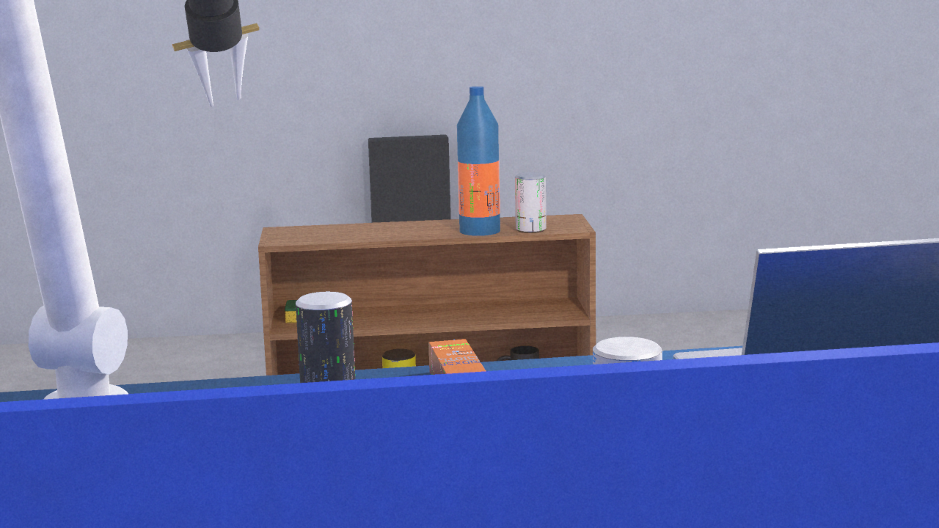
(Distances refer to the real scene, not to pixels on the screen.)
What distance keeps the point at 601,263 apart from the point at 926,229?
119.4 cm

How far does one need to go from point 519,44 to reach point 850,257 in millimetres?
3500

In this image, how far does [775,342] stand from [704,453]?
1.890 feet

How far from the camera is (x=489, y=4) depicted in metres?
4.85

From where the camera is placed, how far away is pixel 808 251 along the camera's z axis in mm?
1471

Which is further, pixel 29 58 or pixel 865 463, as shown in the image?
pixel 29 58

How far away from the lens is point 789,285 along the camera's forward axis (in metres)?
1.49

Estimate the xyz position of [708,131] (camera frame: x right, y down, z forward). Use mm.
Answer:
(842, -467, 5027)

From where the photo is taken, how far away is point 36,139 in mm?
1481

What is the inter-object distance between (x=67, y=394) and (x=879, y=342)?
2.956 feet

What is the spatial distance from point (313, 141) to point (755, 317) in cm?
355.0

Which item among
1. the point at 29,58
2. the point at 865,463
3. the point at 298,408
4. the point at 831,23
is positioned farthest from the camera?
the point at 831,23

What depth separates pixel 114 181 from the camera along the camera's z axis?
4898 millimetres

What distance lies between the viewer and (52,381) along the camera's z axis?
181.28 inches

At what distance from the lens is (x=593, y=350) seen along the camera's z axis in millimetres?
1757

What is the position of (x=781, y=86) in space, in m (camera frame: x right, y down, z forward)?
(1.097, -0.623, 5.009)

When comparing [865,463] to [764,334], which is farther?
[764,334]

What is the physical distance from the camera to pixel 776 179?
5.09 m

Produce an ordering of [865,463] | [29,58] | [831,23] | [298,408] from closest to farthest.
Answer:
[298,408] < [865,463] < [29,58] < [831,23]

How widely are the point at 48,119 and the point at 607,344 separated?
0.72 meters

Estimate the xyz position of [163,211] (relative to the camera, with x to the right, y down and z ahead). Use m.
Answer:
(-1.058, -0.182, 4.938)

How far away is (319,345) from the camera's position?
1.66 m
